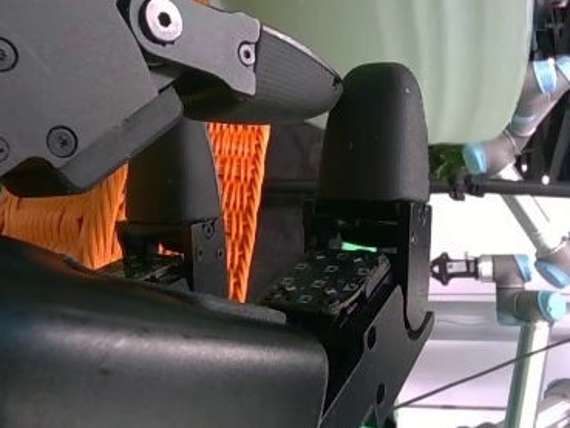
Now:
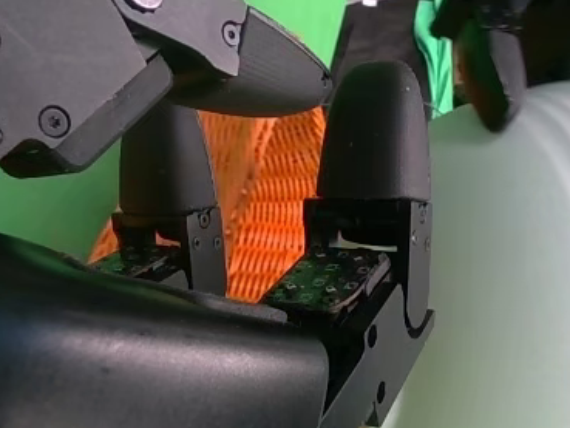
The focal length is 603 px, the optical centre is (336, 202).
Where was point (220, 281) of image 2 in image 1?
on the gripper
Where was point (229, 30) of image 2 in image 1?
on the gripper
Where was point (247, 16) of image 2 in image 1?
on the gripper
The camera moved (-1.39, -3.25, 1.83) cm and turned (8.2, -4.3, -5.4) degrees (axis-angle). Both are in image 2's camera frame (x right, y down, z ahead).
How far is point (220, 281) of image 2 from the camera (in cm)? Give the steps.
In image 1: it moves with the camera, so can't triangulate
Depth ≈ 15.0 cm
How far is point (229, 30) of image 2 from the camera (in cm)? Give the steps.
In image 1: it moves with the camera, so can't triangulate
Depth ≈ 9.3 cm
